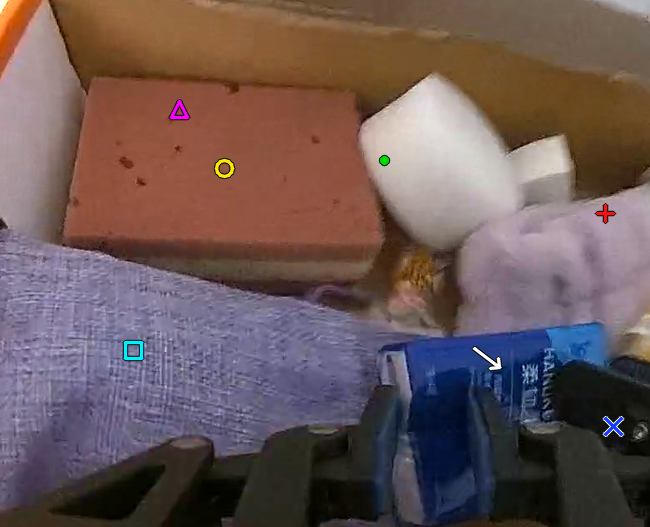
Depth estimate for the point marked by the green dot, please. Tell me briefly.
8.2 inches.

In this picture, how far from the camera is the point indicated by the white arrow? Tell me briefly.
That's 6.3 inches.

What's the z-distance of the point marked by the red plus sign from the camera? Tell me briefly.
Around 8.0 inches.

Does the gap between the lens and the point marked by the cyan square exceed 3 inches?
yes

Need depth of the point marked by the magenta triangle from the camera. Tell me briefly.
Approximately 8.3 inches.

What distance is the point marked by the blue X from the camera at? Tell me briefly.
It's about 5.4 inches away.

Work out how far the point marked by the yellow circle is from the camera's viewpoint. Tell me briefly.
I'd estimate 7.9 inches.

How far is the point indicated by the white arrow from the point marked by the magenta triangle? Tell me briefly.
5.4 inches

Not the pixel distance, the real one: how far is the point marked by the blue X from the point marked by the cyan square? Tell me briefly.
Roughly 4.7 inches in a straight line.

